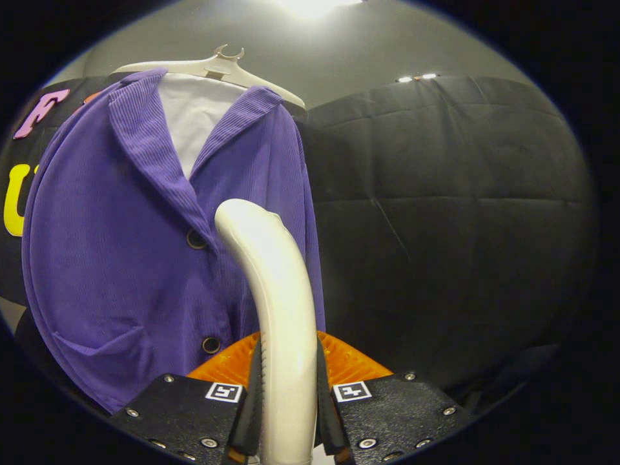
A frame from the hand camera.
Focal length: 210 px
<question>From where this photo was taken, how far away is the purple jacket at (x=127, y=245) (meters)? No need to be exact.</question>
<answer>0.13 m</answer>
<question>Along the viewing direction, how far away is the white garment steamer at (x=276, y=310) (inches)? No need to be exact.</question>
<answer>4 in</answer>
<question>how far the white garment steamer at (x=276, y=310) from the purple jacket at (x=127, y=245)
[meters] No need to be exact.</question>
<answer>0.14 m</answer>
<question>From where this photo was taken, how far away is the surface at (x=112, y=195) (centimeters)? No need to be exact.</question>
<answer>12 cm</answer>
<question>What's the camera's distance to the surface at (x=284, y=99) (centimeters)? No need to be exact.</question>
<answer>31 cm</answer>
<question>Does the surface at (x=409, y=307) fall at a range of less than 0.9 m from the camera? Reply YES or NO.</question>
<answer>YES</answer>
